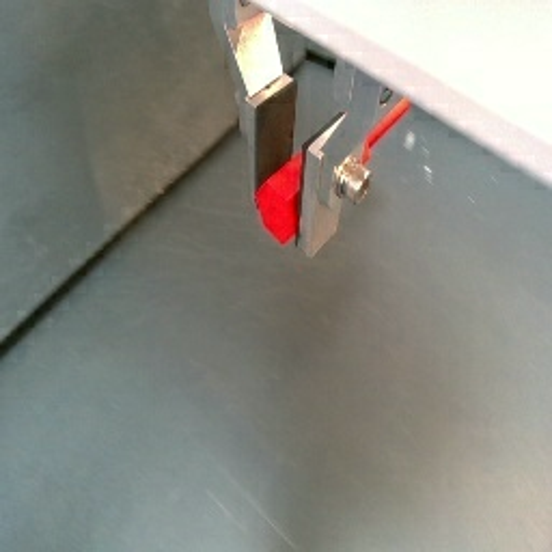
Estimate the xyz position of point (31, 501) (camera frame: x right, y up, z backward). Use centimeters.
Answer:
(-10.2, -7.2, -14.4)

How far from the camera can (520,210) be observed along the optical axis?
215 millimetres

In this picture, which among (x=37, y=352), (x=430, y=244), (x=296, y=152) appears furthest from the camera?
(x=296, y=152)

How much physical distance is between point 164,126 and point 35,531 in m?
0.183

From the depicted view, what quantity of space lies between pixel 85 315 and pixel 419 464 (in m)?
0.180

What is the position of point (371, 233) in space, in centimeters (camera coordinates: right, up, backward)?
(6.4, 2.1, -21.0)

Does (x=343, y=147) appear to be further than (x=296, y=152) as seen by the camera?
No

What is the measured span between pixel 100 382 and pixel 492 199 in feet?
0.822

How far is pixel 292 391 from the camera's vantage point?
163 mm

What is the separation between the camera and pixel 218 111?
25.6 centimetres

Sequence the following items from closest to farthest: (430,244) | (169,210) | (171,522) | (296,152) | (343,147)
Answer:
(343,147)
(171,522)
(430,244)
(169,210)
(296,152)

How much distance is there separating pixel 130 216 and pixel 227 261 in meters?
0.068

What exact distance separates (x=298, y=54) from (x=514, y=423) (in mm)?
271

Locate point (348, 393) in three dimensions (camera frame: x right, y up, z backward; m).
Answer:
(0.038, -0.041, -0.161)

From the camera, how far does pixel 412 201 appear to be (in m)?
0.222

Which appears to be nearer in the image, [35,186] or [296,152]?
[35,186]

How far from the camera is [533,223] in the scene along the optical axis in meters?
0.209

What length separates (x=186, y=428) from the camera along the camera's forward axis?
156mm

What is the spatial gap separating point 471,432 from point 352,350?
58 mm

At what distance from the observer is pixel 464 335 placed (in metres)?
0.173

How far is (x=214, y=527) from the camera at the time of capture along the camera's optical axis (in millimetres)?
136

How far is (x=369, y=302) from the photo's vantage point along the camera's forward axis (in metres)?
0.185

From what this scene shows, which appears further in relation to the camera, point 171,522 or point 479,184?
point 479,184
